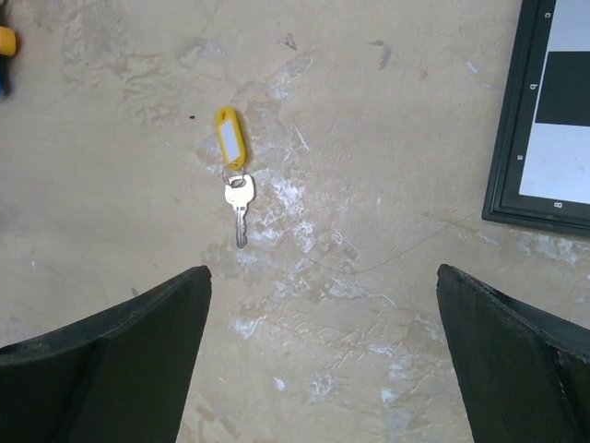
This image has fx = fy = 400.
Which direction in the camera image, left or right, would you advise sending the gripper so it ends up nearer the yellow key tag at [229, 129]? Left
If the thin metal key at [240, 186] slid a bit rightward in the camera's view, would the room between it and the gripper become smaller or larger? Smaller
